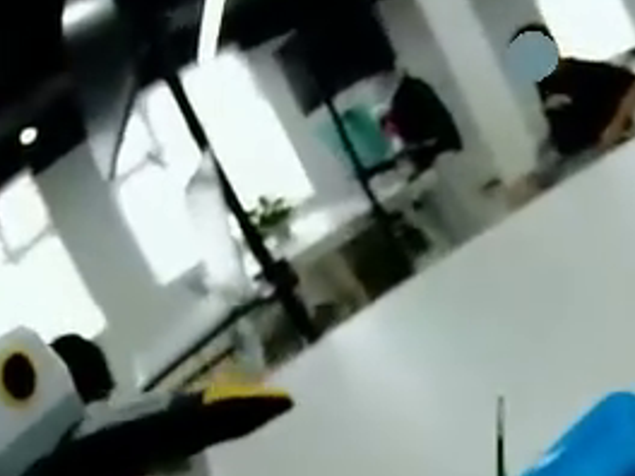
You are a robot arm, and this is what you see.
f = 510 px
Q1. Tell me how far into the scene the point at x=335, y=383 sits, measured from the camera. I need it in m. A rough figure will do. Leave out the unit.
A1. 0.61

Q2. how far away is the point at x=585, y=222 from the camera in this shot
I need it in m. A rough figure will do. Leave out the unit.
A2. 0.66

Q3. How far is the point at x=482, y=80 from me, looking through this camera? I need it in m. A rough figure will do. Leave out the unit.
A3. 3.81

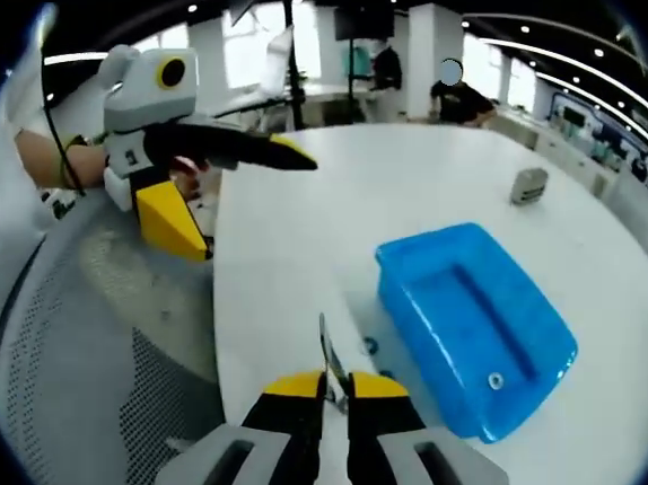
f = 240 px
Q4. Tell me how far into the scene the point at x=517, y=241 sits, measured from the camera. I need it in m. A rough figure will do. Leave out the unit.
A4. 0.26

Q5. how far away is the point at x=490, y=396 from the camera in this shot
I need it in m. A rough figure will do. Leave out the unit.
A5. 0.12

Q6. How far is the point at x=235, y=319 from me, looking through this camera? I need it in m. A rough figure will do. Leave out the unit.
A6. 0.20

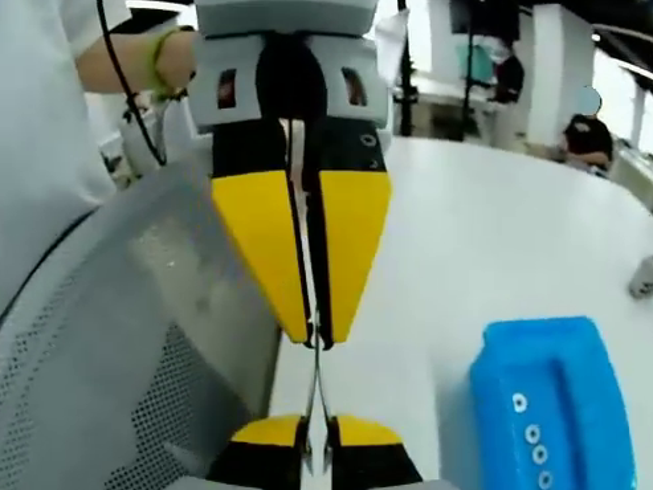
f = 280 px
Q7. Tell me how far into the scene the point at x=378, y=318 sits, measured from the camera. I need it in m. A rough figure will do. Leave out the unit.
A7. 0.24

Q8. how far away is the point at x=429, y=285 from the camera in this shot
I need it in m. A rough figure will do. Leave out the unit.
A8. 0.26

Q9. How far is the point at x=496, y=179 from me, looking through this camera? I need it in m. A rough figure will do. Leave out the unit.
A9. 0.47

